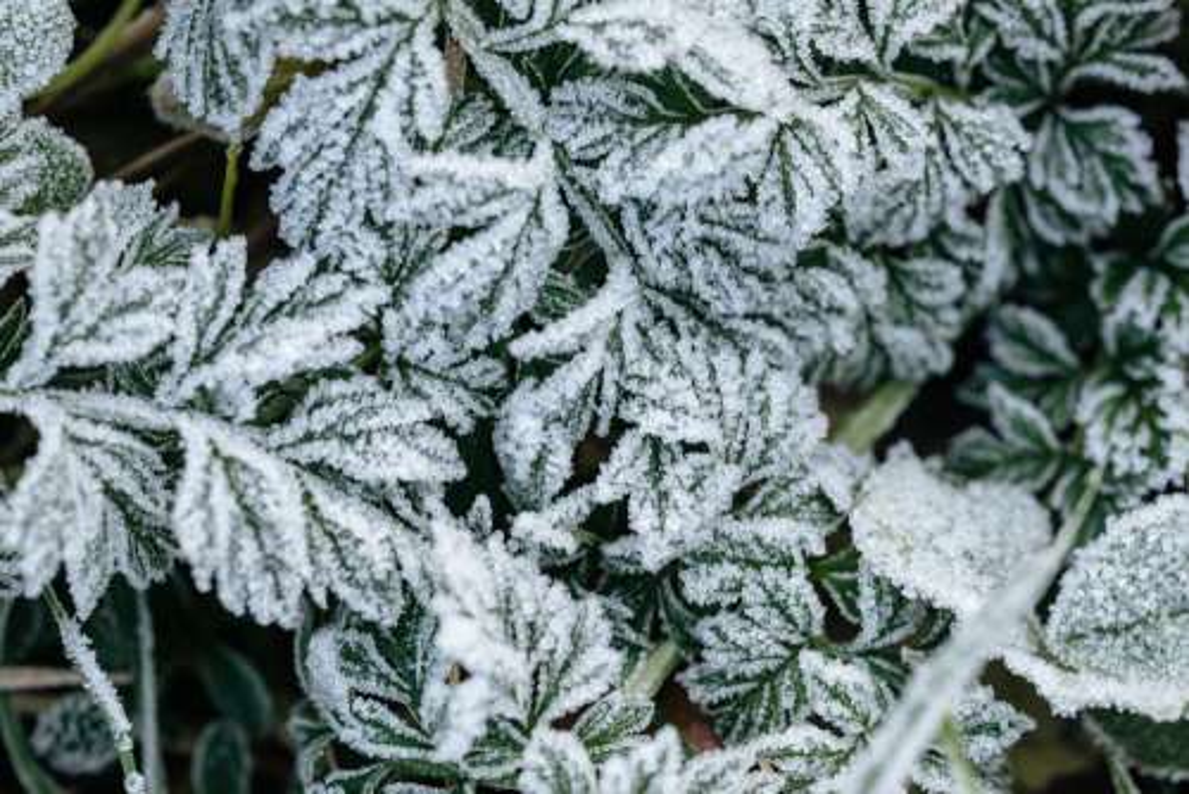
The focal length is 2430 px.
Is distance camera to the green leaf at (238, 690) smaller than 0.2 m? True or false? false
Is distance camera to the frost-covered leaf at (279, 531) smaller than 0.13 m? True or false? false
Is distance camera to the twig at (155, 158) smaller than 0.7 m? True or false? true
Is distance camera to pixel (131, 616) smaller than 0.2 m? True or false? false
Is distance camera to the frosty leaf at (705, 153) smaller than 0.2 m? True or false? false
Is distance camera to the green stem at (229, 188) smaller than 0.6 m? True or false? true
